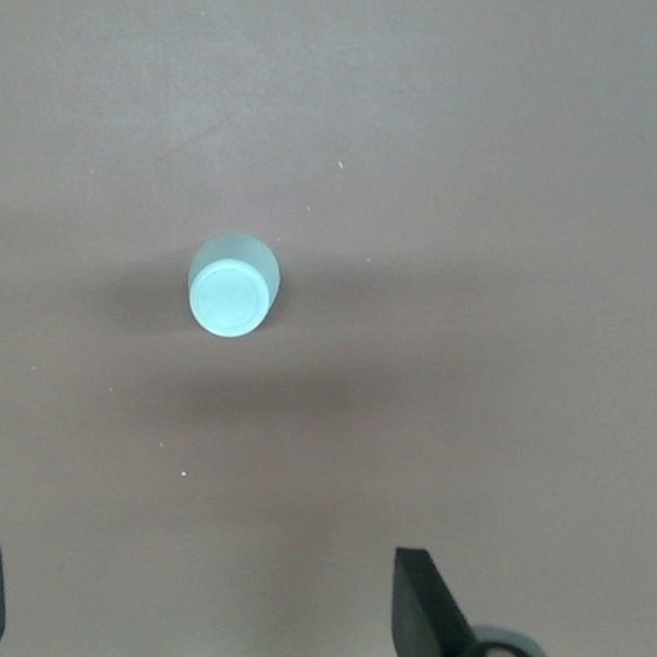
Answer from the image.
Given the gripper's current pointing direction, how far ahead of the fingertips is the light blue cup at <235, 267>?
0.304 metres
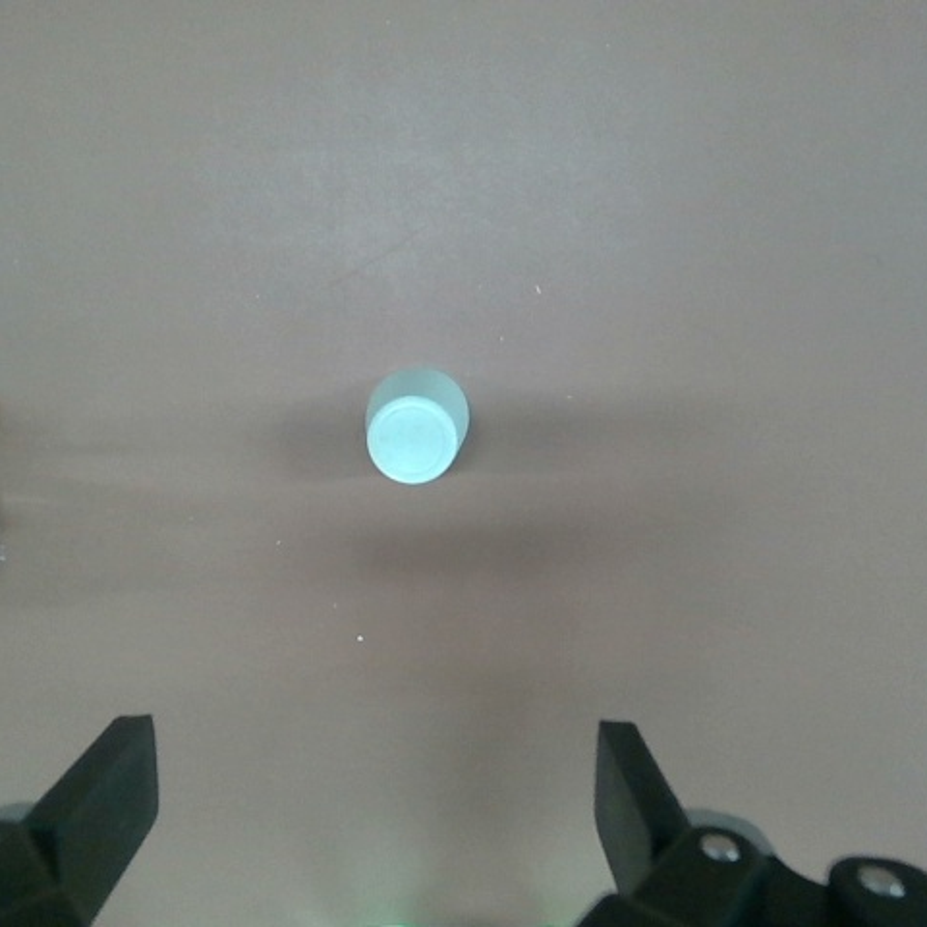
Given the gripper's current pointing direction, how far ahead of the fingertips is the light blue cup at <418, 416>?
0.304 metres
